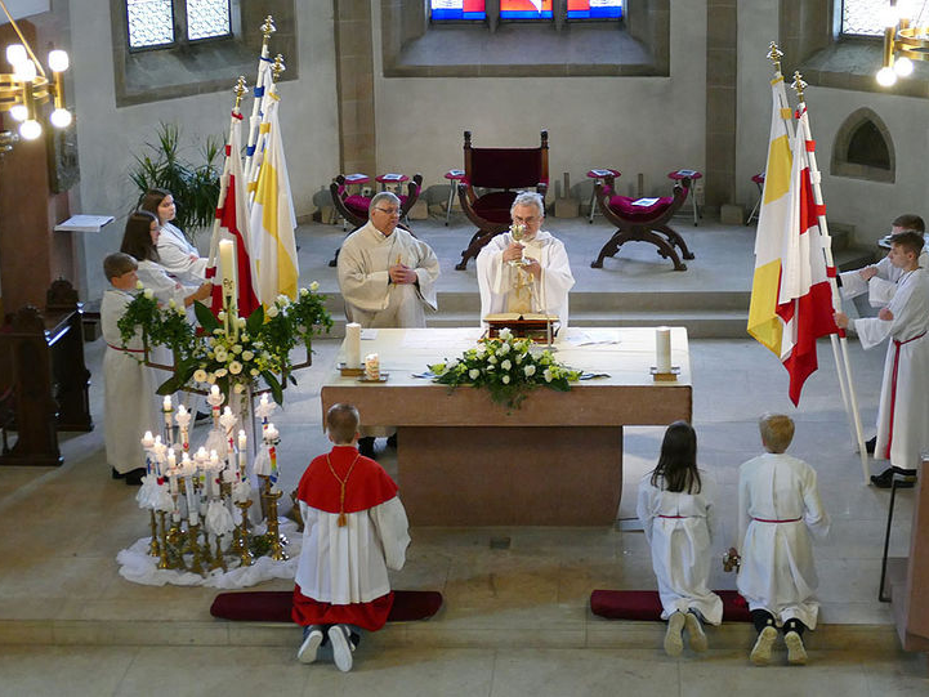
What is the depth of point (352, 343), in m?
9.39
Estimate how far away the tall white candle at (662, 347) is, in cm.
922.7
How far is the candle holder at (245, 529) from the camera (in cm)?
904.7
